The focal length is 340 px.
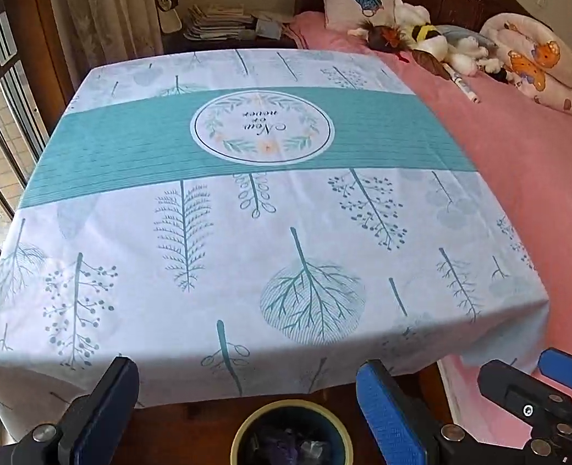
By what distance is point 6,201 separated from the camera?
0.61 meters

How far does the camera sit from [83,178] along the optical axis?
374mm

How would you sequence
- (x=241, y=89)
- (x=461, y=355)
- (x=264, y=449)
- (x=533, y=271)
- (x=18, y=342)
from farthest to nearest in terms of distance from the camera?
(x=264, y=449) → (x=241, y=89) → (x=461, y=355) → (x=533, y=271) → (x=18, y=342)

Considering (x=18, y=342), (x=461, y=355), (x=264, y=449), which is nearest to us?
(x=18, y=342)

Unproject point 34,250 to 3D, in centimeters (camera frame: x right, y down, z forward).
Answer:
(-27.6, 1.1, 29.9)

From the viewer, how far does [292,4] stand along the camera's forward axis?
1.42 m

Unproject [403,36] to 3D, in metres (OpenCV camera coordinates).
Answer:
(0.506, -0.829, 1.182)

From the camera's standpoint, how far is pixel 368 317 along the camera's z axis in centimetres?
29.1

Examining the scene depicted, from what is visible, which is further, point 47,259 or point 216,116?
point 216,116

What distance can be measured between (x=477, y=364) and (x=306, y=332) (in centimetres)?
33.5

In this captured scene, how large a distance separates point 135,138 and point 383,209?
13.43 inches

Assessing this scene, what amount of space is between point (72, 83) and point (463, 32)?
1676mm

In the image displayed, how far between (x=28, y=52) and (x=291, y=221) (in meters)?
0.91

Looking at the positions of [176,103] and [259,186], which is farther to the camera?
[176,103]

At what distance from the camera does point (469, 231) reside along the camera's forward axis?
1.245ft

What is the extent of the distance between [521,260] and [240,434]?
0.56 m

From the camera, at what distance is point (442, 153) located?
48.0 centimetres

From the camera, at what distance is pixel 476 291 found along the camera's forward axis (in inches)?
12.72

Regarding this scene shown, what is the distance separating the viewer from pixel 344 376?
13.33 inches

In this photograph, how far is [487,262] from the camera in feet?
1.15

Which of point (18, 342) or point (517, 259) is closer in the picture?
point (18, 342)

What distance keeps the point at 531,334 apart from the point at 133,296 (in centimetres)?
48.8

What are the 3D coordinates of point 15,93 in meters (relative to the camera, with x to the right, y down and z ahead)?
(-0.700, -0.410, 0.637)
